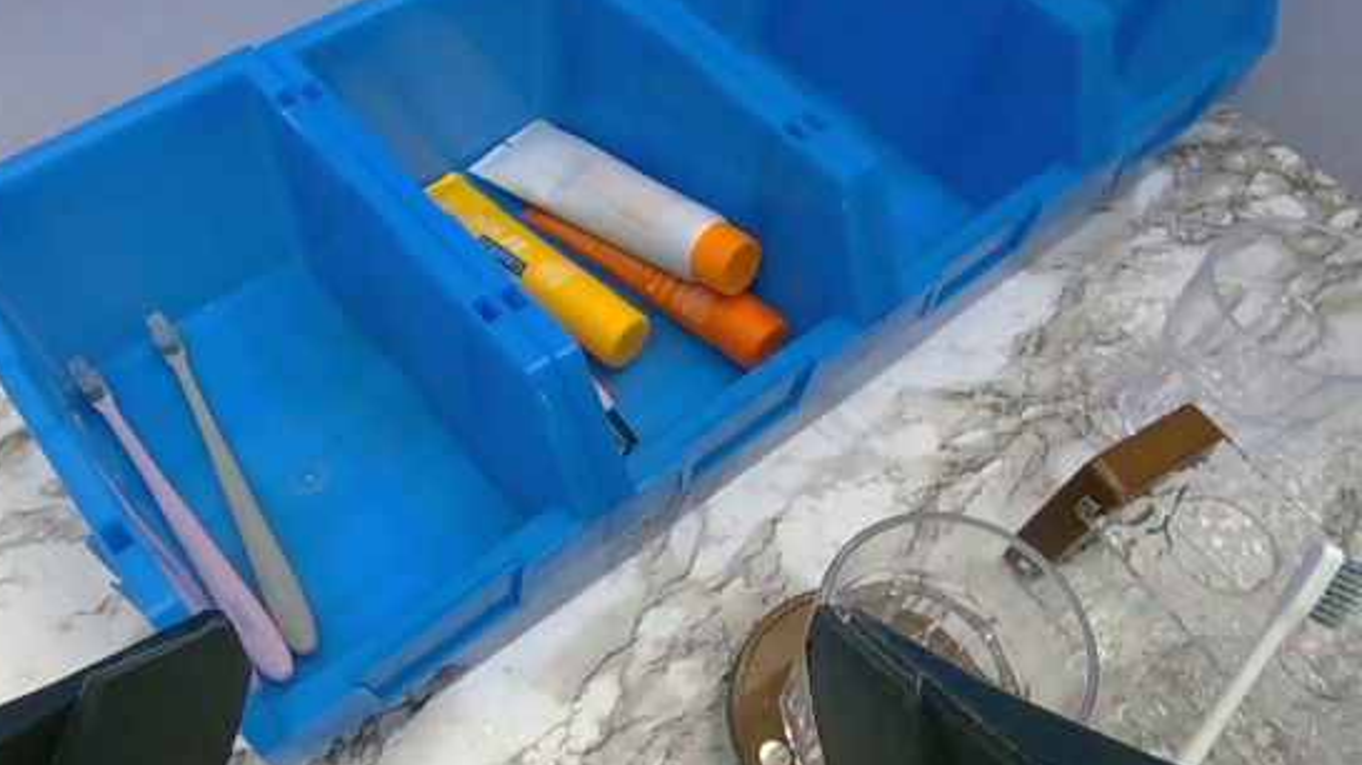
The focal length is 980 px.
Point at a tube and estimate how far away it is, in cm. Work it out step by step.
Position in the image: (543, 163)
Edge pixels: (605, 238), (639, 171)
Size in the image = sqrt((639 - 605)**2 + (238 - 171)**2) = 75 px
Real size ~ 3.5 cm
Depth = focal length * real size / size in the image = 980 * 3.5 / 75 = 45.7 cm
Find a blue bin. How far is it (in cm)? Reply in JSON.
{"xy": [893, 81], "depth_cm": 51.7}
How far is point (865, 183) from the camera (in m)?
0.383
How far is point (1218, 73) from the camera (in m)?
0.497
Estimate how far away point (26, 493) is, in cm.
42.8
